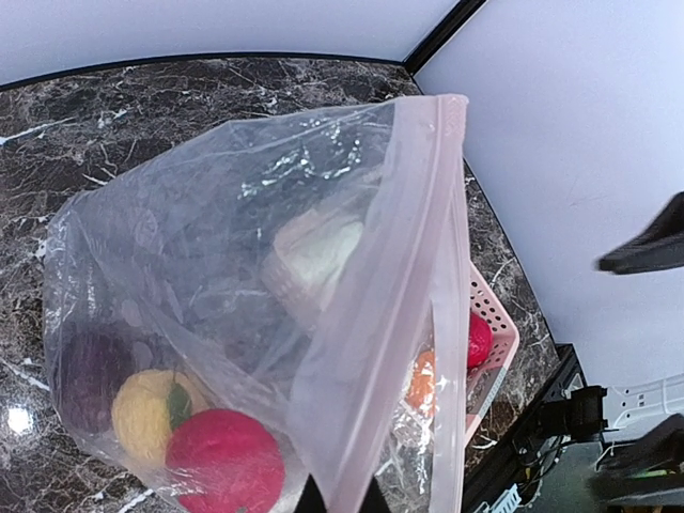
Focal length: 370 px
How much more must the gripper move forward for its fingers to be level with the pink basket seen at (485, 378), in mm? About 253mm, forward only.
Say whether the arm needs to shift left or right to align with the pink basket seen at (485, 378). Right, I think.
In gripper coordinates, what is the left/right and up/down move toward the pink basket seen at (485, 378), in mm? It's 185mm right and 215mm down in the gripper's frame.
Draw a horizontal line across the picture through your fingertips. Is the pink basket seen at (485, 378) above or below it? In the picture, the pink basket seen at (485, 378) is above the fingertips.
